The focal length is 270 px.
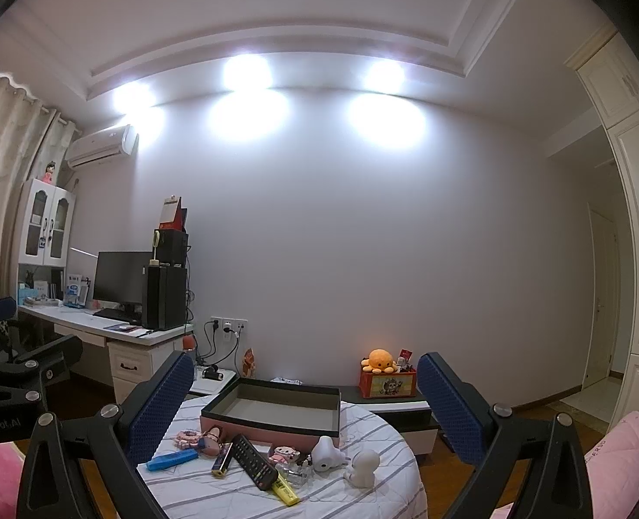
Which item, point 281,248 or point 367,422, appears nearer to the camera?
point 367,422

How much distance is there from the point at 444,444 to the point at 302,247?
160.4cm

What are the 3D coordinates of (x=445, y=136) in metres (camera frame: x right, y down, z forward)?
(0.981, -0.961, 1.755)

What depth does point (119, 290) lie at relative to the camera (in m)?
1.394

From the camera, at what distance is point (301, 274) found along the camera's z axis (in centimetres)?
160.9

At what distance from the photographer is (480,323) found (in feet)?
5.277

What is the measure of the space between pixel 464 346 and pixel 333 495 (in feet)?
5.436

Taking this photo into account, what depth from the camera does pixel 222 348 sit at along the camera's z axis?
5.037ft

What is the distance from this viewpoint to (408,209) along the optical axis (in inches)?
65.91

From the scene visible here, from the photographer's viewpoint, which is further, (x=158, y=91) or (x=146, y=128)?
(x=146, y=128)

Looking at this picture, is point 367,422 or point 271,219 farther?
point 271,219

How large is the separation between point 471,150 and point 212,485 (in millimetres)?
2353

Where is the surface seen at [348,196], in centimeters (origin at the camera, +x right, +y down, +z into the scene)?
(18.5, -39.9, 166.8)

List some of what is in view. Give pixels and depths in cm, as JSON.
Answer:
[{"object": "open box", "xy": [274, 404], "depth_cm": 60.7}, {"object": "black remote", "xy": [255, 460], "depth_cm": 33.1}]

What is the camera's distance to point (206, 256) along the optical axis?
63.18 inches

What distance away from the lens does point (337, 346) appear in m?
1.570

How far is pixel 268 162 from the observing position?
1.681m

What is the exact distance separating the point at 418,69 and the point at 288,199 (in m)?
1.348
